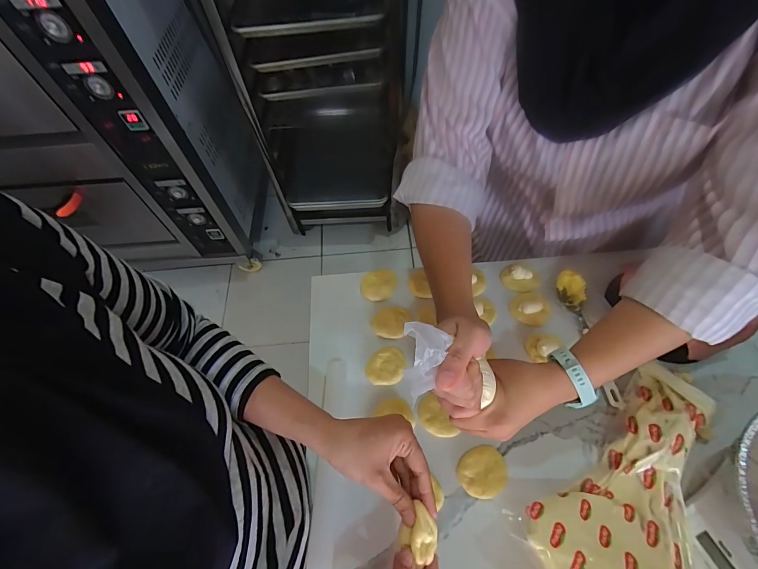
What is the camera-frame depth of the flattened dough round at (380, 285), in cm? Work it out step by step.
Opposite edges: (359, 284), (396, 284)
Physical size parallel to the image plane ≈ 5.7 cm
Size in pixels = 396 - 359 = 37 px
Focal length ≈ 350 px
Distance from the camera = focal length · physical size / size in pixels = 350 · 5.7 / 37 = 53.9 cm
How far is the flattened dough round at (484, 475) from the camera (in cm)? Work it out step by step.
Opposite edges: (481, 444), (481, 499)
Physical size parallel to the image plane ≈ 6.3 cm
Size in pixels = 499 - 444 = 55 px
Distance from the camera = focal length · physical size / size in pixels = 350 · 6.3 / 55 = 40.1 cm
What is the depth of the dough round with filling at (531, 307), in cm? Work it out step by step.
Opposite edges: (508, 308), (549, 308)
Physical size parallel to the image plane ≈ 5.8 cm
Size in pixels = 549 - 508 = 41 px
Distance from the camera = focal length · physical size / size in pixels = 350 · 5.8 / 41 = 49.5 cm
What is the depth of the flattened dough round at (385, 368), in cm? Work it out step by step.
Opposite edges: (365, 365), (406, 365)
Physical size parallel to the image plane ≈ 5.6 cm
Size in pixels = 406 - 365 = 41 px
Distance from the camera = focal length · physical size / size in pixels = 350 · 5.6 / 41 = 47.8 cm
